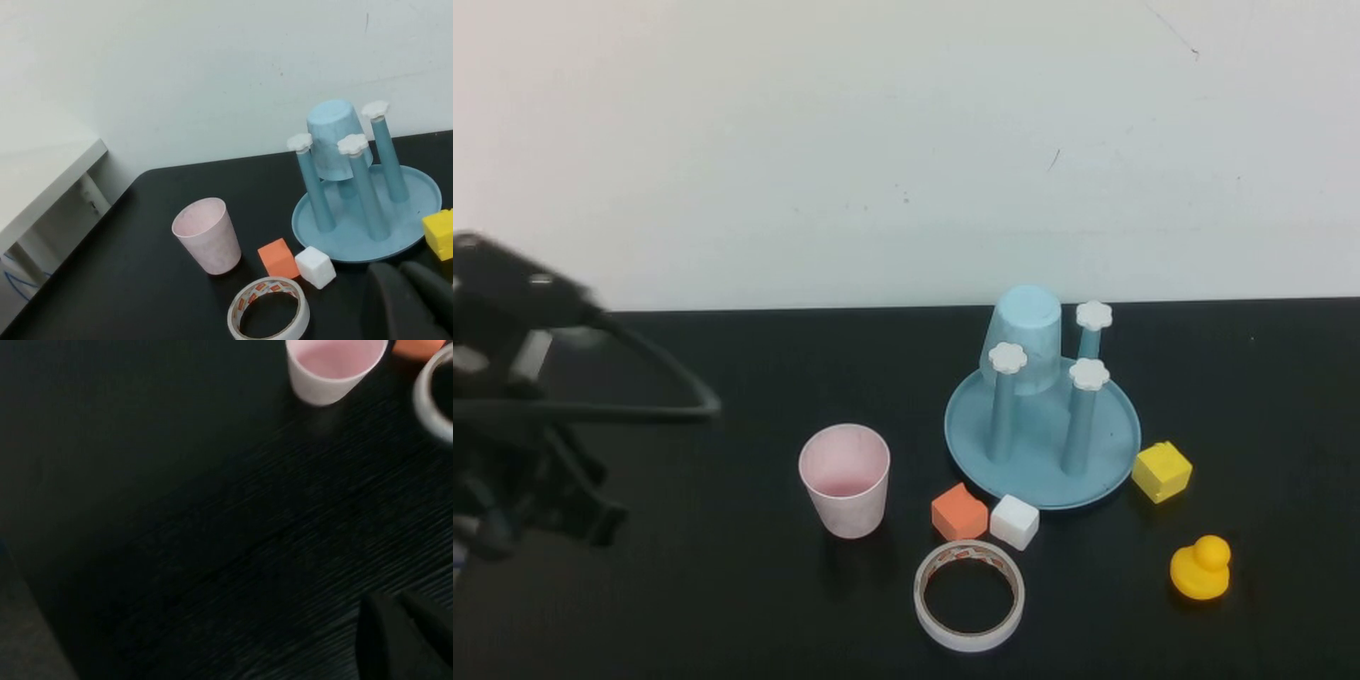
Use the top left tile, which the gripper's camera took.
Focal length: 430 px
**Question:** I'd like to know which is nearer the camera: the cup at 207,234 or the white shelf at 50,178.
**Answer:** The cup

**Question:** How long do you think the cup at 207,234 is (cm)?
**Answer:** 9.9 cm

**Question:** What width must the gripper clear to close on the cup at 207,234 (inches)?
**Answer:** 2.5 in

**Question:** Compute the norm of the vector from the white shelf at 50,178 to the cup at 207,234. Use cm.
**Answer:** 53.4 cm

